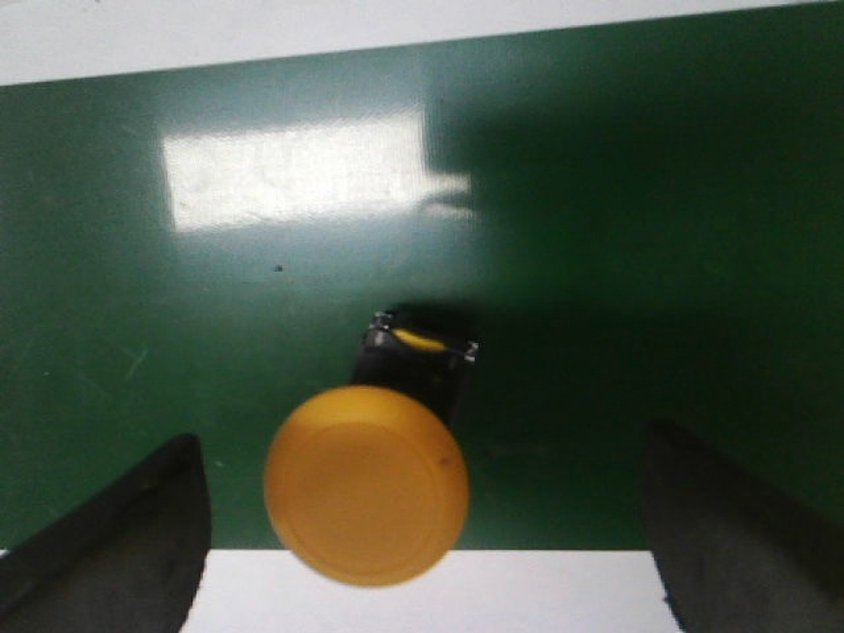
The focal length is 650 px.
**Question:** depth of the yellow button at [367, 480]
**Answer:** roughly 12.6 centimetres

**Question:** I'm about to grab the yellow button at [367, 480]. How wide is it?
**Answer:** roughly 4.1 centimetres

